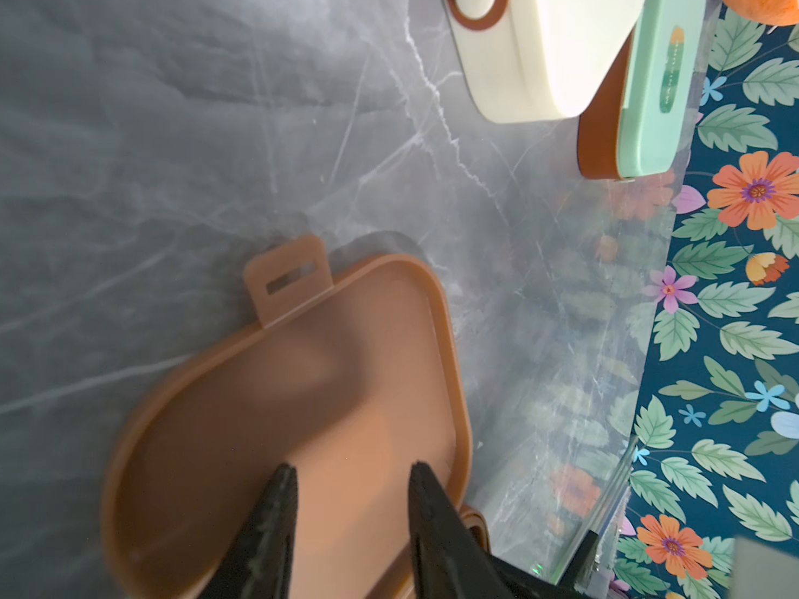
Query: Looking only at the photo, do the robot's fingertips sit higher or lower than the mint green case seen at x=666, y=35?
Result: lower
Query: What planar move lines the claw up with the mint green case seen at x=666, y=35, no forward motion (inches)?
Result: 5.9 right, 4.2 up
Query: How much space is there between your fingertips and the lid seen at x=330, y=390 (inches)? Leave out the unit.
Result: 0.9
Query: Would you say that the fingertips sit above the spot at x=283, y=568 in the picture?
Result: yes
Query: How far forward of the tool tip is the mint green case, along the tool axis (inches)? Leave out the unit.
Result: 5.7
